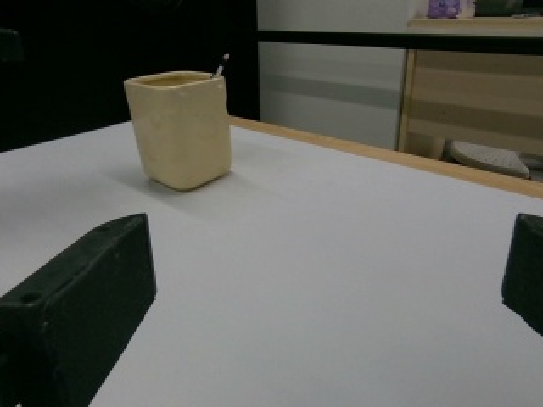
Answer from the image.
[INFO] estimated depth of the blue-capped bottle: Blue-capped bottle not found
[INFO] point (531, 107) camera range: 1.17 m
[INFO] pixel of the cup: (180, 128)
